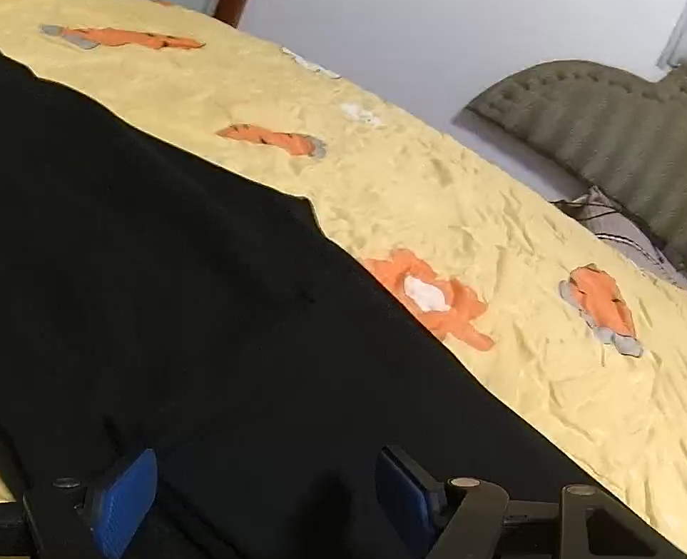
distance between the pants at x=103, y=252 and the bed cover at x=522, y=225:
46.5 cm
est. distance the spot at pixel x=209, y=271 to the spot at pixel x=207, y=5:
149.6 cm
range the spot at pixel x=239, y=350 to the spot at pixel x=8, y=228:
11.5 cm
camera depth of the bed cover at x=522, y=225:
56.3 cm
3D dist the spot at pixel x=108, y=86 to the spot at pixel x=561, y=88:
118.8 cm
